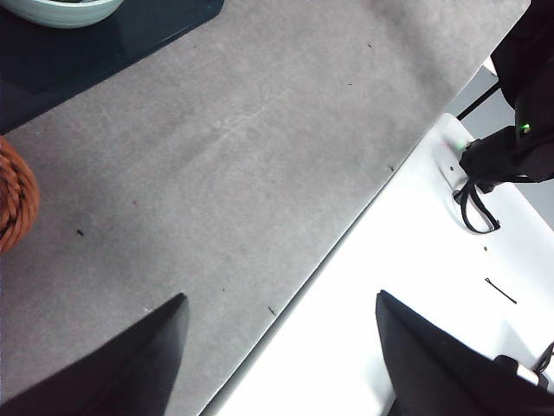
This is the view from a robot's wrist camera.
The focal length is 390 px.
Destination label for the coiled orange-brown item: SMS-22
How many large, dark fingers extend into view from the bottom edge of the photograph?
Two dark fingers
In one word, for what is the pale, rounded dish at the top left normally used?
Food
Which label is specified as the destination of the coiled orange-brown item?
The specified destination label is SMS-22.
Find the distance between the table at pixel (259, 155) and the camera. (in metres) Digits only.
0.366
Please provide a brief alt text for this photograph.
Robot gripper above grey and white surfaces
